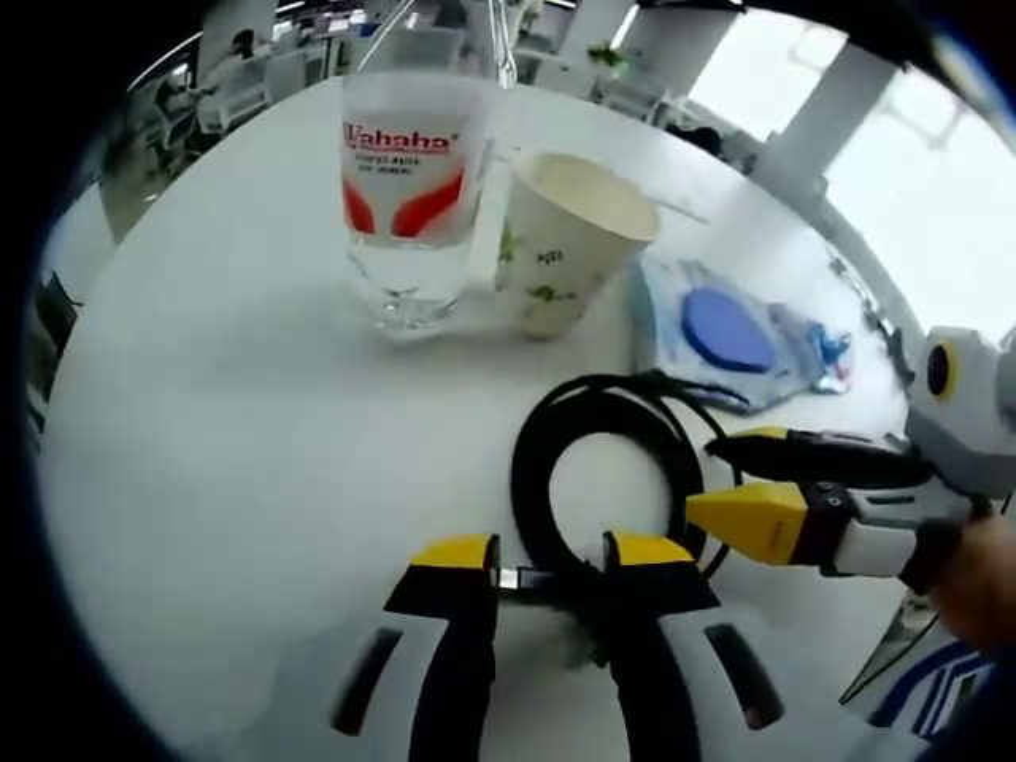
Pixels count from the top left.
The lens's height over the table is 14 cm.
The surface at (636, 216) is 7 cm above the table.
